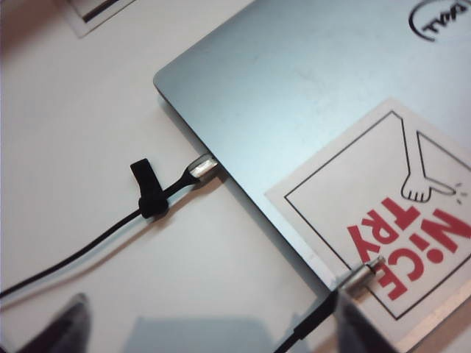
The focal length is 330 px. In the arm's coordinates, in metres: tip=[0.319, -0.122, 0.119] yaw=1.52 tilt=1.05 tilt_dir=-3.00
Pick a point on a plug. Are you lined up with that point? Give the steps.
Plug: at (200, 168)
Going straight down, the gripper lands at: (277, 336)
Gap right in the picture ≈ -0.041 m
Gap up in the picture ≈ 0.093 m
Picture right, in the arm's axes = (cos(yaw), sin(yaw)) = (cos(1.52), sin(1.52)) = (0.051, 0.999)
Picture up, in the arm's axes = (-sin(yaw), cos(yaw)) = (-0.999, 0.051)
Move = gap right × picture right + gap up × picture up = -0.041 × (0.051, 0.999) + 0.093 × (-0.999, 0.051) = (-0.095, -0.036) m
Target = tip + move = (0.319, -0.122) + (-0.095, -0.036) = (0.224, -0.158) m
Distance to move = √((-0.095)² + (-0.036)²) = 0.102 m
Lined up (within 0.02 m)? 0.102 ≥ 0.02, so no
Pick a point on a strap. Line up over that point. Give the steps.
Strap: at (146, 190)
Going straight down, the gripper lands at: (277, 336)
Gap right in the picture ≈ -0.081 m
Gap up in the picture ≈ 0.085 m
Picture right, in the arm's axes = (cos(yaw), sin(yaw)) = (cos(1.52), sin(1.52)) = (0.051, 0.999)
Picture up, in the arm's axes = (-sin(yaw), cos(yaw)) = (-0.999, 0.051)
Move = gap right × picture right + gap up × picture up = -0.081 × (0.051, 0.999) + 0.085 × (-0.999, 0.051) = (-0.089, -0.077) m
Target = tip + move = (0.319, -0.122) + (-0.089, -0.077) = (0.230, -0.199) m
Distance to move = √((-0.089)² + (-0.077)²) = 0.118 m
Lined up to begin with (within 0.02 m)? 0.118 ≥ 0.02, so no
